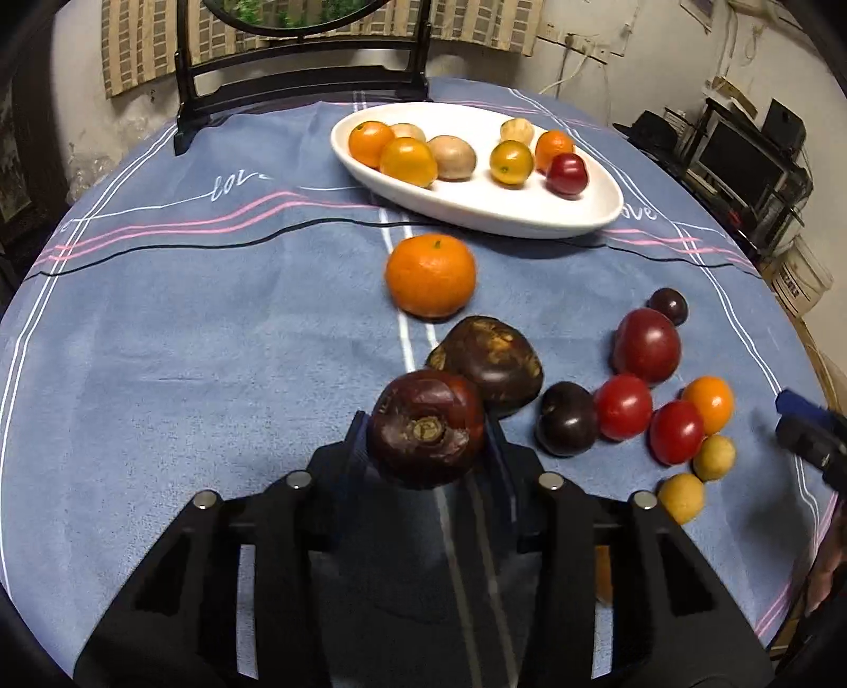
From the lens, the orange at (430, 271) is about 14.2 centimeters away.
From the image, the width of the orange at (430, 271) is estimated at 4.2 centimeters.
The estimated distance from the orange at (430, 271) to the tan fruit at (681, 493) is 15.3 centimeters.
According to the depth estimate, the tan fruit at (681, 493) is 9.6 centimeters from the camera.
